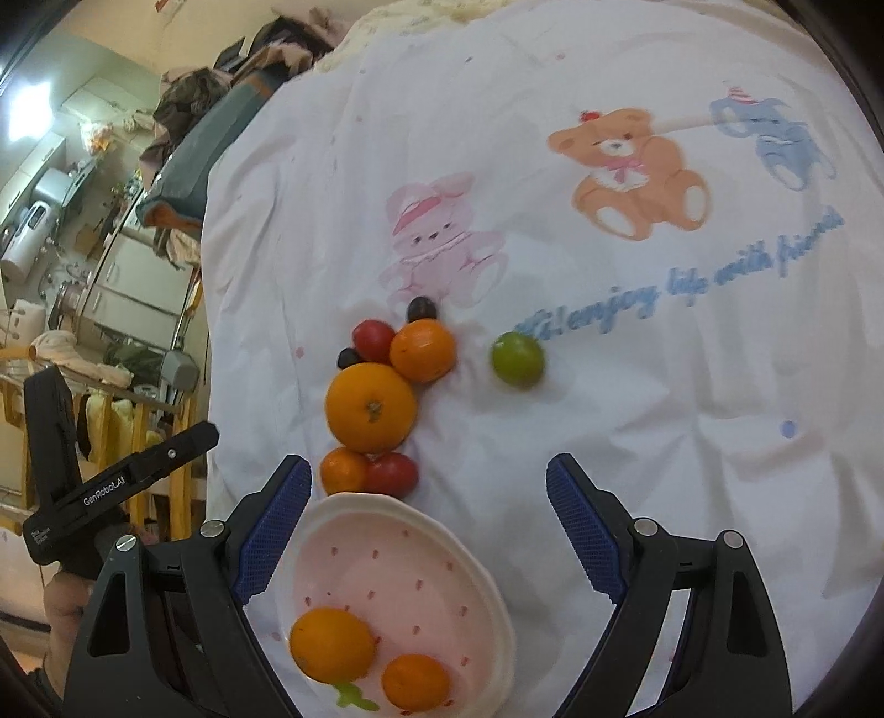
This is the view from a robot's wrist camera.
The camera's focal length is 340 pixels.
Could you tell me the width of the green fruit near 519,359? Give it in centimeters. 3 centimeters.
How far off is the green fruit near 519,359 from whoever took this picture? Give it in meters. 0.18 meters.
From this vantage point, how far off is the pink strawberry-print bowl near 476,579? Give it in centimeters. 16 centimeters.
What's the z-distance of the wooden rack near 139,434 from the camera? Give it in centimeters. 114 centimeters.
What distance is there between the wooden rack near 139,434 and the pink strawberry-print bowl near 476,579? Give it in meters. 1.69 meters.
